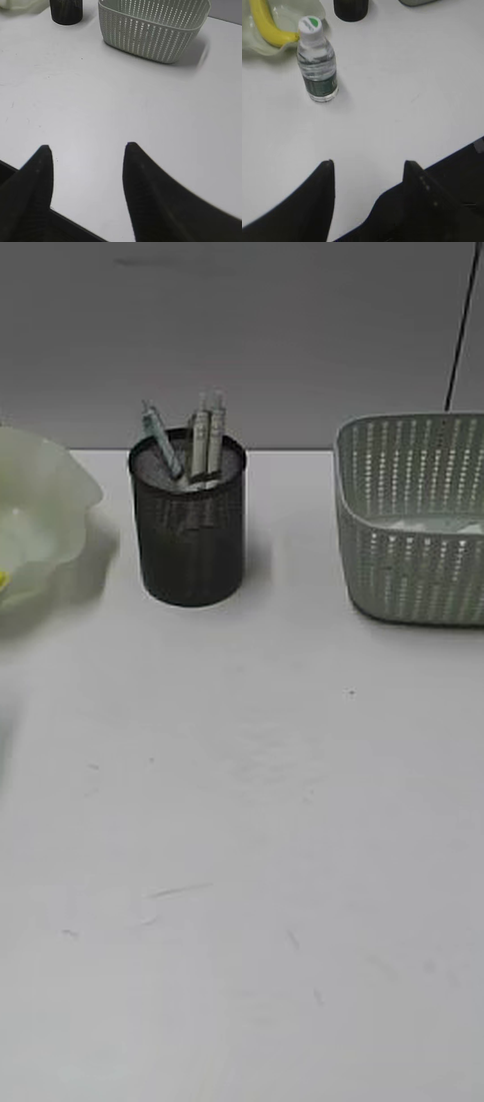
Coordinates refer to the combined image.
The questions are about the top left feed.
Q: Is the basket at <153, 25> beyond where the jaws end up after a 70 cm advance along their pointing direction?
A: nope
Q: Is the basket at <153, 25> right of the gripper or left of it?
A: right
